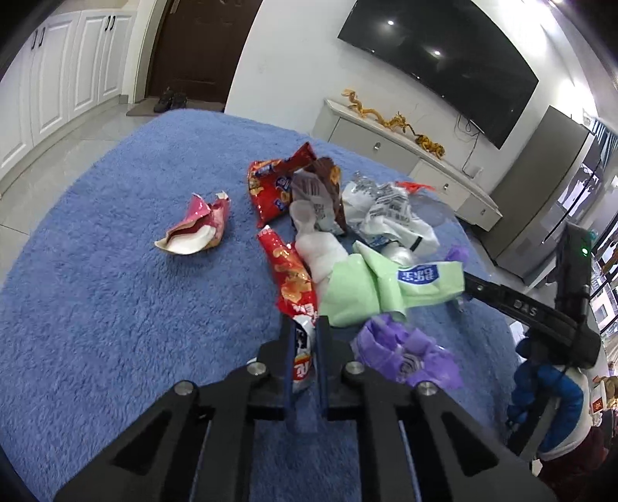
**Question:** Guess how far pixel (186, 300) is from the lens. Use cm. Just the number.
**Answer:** 13.7

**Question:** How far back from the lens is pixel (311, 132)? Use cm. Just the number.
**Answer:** 140.9

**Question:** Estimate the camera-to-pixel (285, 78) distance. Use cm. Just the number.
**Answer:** 113.7

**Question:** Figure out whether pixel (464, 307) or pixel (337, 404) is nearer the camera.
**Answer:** pixel (337, 404)

